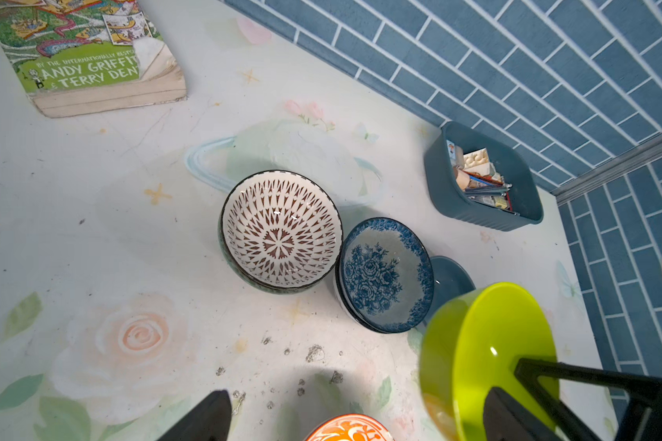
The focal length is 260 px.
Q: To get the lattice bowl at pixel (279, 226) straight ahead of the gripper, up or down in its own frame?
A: down
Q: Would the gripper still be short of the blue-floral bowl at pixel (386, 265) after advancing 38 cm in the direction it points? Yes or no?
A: no
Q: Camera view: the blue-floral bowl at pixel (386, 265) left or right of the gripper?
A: right
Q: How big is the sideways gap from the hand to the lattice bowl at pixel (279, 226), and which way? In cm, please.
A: left: 8.6 cm
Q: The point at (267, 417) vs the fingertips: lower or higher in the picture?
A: lower
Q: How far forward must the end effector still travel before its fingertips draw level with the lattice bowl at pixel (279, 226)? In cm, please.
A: around 21.0 cm
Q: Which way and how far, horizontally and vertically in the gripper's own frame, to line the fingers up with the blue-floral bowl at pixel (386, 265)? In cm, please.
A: right: 3.9 cm, down: 8.9 cm
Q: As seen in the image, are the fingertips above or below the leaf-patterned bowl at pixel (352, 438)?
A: above
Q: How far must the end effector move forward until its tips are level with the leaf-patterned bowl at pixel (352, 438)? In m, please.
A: around 0.087 m
